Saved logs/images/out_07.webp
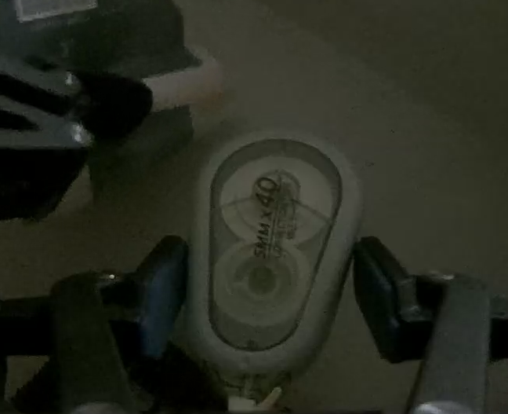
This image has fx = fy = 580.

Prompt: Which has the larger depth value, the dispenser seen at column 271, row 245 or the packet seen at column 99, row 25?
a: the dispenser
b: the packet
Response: b

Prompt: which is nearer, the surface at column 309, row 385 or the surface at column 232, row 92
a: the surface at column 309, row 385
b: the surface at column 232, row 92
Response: a

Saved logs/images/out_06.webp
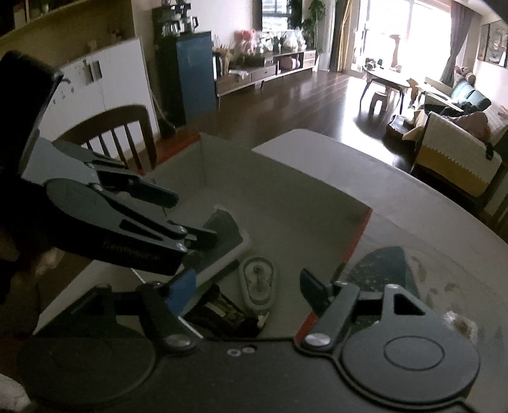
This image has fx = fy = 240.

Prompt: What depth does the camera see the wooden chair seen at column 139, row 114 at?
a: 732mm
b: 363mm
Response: a

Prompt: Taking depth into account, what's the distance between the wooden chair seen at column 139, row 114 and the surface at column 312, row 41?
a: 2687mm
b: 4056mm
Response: b

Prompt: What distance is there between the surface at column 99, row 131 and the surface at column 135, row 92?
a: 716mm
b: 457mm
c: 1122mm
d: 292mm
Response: c

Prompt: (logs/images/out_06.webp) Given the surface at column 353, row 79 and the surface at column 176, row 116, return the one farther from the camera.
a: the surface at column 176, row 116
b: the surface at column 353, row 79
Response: b

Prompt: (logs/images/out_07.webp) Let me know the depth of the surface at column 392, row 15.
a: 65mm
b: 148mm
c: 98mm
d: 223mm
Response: d

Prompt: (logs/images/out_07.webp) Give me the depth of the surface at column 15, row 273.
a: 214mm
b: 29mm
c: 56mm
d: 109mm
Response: a

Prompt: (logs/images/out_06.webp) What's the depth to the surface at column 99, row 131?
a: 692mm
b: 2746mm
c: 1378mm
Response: a

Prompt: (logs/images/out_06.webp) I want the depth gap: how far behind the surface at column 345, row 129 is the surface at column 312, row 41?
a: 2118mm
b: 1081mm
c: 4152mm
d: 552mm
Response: b

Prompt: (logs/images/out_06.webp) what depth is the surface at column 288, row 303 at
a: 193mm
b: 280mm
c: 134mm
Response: b

